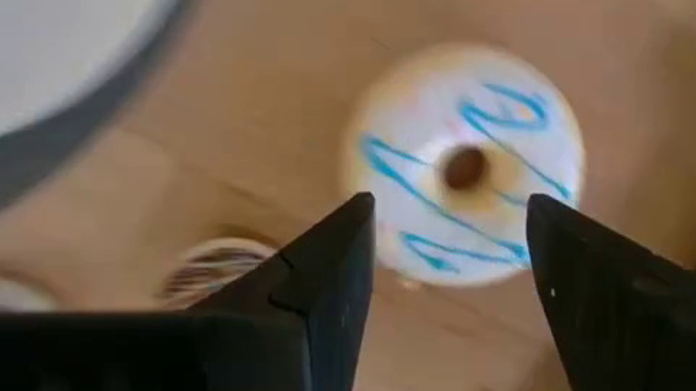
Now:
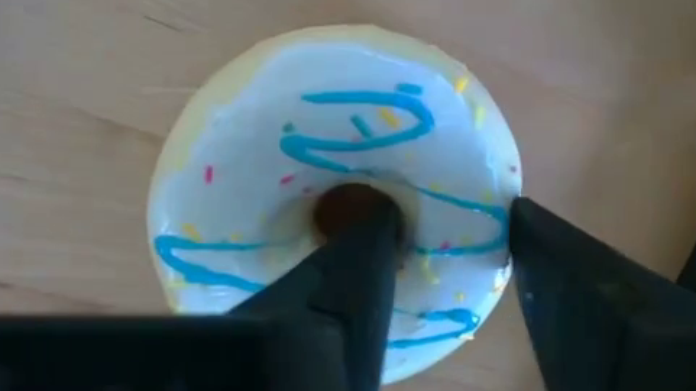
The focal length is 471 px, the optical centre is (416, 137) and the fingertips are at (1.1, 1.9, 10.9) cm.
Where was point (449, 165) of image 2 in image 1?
[547, 154]
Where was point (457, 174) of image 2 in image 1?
[550, 161]
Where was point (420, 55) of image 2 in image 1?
[548, 87]
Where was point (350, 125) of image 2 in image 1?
[500, 108]
